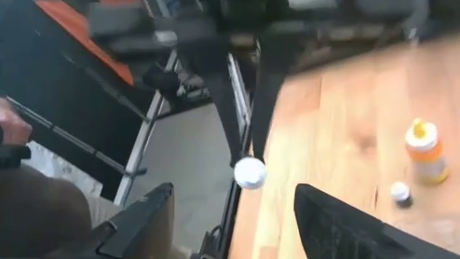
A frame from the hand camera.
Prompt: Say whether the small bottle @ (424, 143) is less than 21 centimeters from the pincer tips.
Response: no

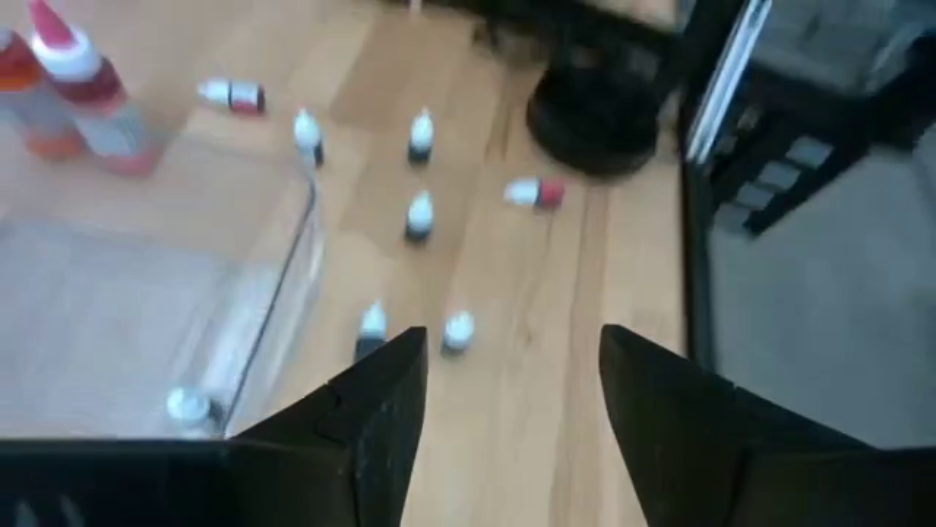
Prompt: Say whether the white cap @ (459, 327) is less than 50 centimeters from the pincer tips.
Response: yes

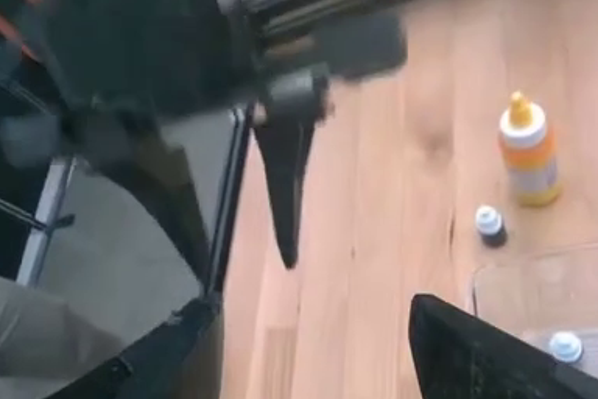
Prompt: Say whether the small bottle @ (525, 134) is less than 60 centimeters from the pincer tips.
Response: yes

